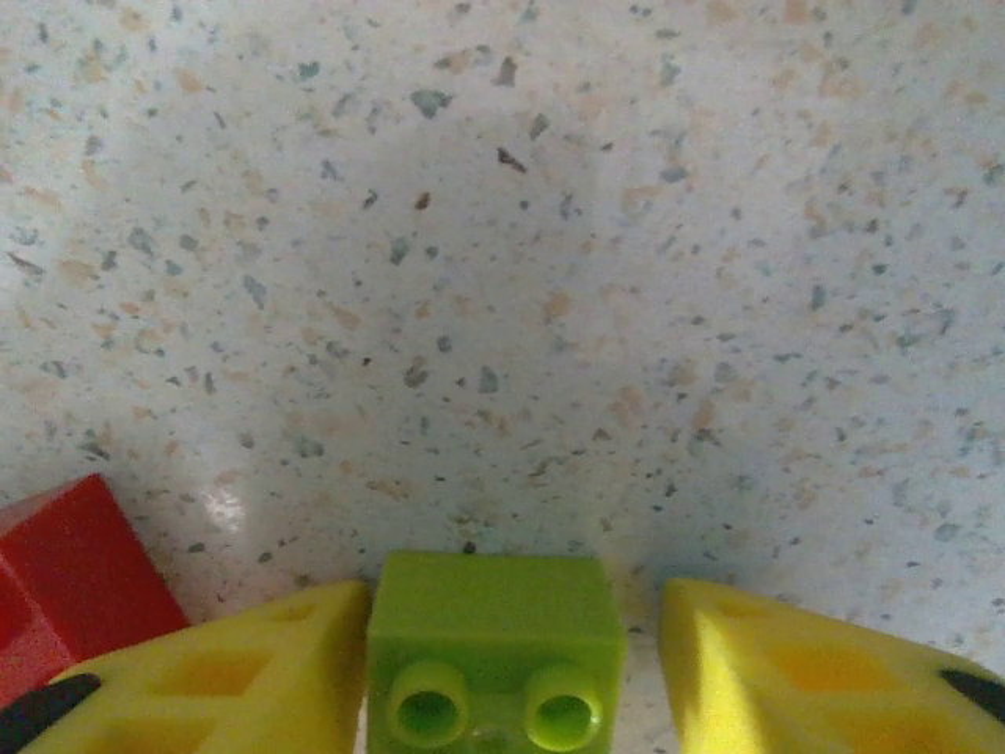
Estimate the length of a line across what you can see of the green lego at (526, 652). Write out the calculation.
Real size ≈ 3.1 cm
Endpoints: (368, 652), (625, 652)
Size in pixels = 625 - 368 = 257 px
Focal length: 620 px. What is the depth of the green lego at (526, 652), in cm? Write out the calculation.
Distance = focal length × real size / size in pixels = 620 × 3.1 / 257 = 7.5 cm
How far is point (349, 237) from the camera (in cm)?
7.9
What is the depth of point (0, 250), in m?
0.077
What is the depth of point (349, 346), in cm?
8.2
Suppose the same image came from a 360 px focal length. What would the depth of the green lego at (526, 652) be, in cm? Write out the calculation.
Distance = focal length × real size / size in pixels = 360 × 3.1 / 257 = 4.3 cm
